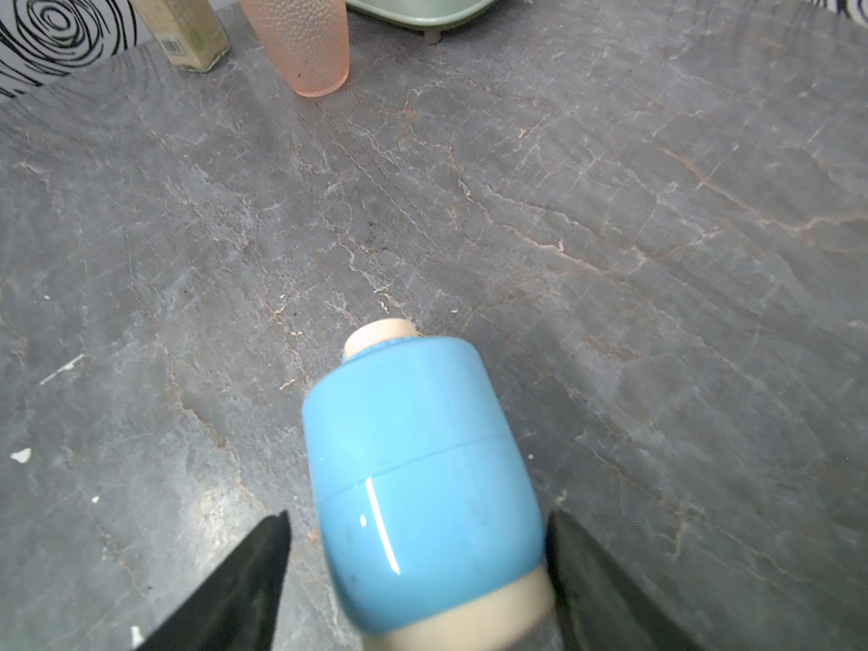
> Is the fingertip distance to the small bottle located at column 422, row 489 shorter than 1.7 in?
yes
